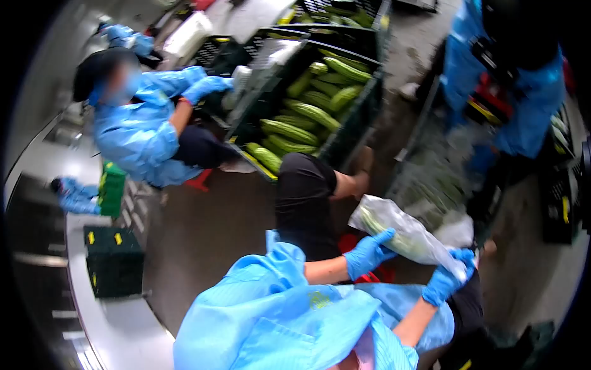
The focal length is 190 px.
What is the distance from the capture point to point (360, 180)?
0.69m

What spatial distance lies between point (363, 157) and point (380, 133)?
188mm

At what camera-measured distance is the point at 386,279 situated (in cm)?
59.7

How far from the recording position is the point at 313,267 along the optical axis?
397 mm

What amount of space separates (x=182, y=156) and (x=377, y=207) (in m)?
0.67

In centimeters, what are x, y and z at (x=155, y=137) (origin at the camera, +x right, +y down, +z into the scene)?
(-48.7, -16.3, 53.4)

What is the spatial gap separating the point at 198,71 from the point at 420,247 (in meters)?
1.12

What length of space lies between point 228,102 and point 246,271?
940 mm

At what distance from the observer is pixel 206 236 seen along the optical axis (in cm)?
133.7

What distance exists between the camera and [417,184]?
2.144ft

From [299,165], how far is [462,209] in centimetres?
64.8

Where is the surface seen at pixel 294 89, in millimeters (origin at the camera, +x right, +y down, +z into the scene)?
(-9, -442, 827)

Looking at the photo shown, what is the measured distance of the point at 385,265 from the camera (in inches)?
26.71

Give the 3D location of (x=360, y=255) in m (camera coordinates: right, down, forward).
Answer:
(0.148, 0.159, 0.403)

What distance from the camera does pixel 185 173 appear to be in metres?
0.72

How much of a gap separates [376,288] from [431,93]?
634 mm

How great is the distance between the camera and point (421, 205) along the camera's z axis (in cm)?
64.2

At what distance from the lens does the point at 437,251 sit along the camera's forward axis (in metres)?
0.34
